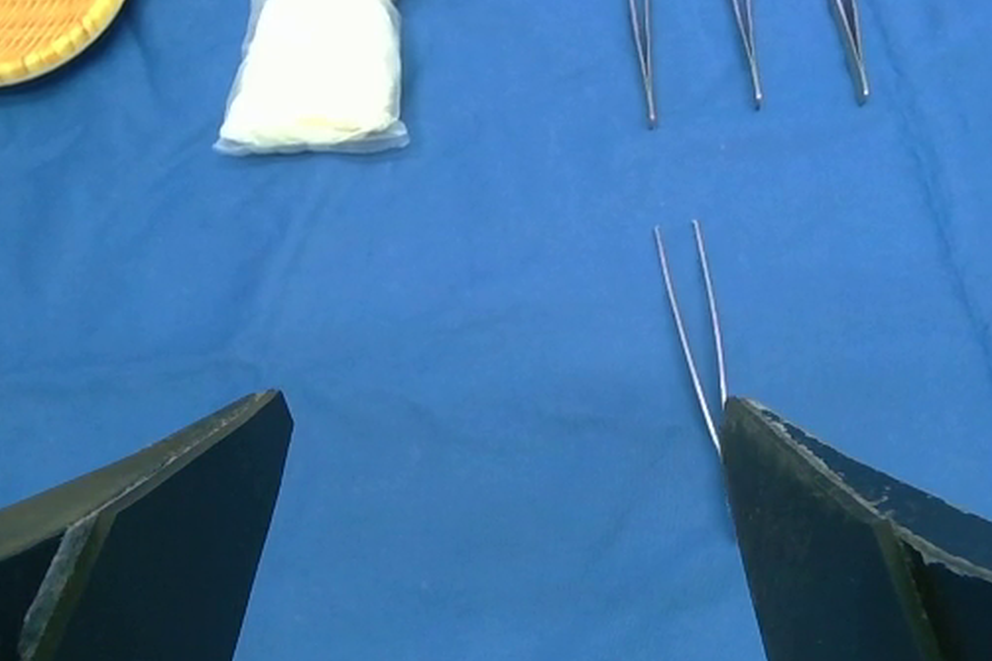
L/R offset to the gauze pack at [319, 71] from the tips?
left: 0.095 m
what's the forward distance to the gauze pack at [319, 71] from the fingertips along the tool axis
approx. 0.234 m
